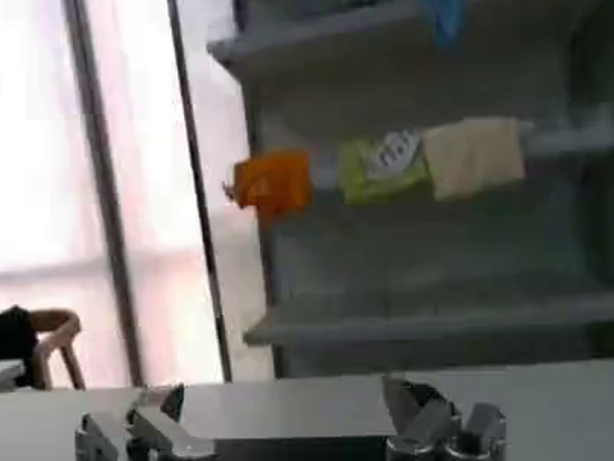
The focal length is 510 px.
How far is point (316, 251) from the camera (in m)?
1.574
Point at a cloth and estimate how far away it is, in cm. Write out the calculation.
Location: (473, 149)
Edge pixels: (428, 168), (520, 144)
Size in the image = √((520 - 428)² + (168 - 144)²) = 95 px
Physical size ≈ 19.2 cm
Depth = focal length × physical size / size in the image = 510 × 19.2 / 95 = 103.1 cm
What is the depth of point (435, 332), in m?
1.129
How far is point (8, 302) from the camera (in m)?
2.227
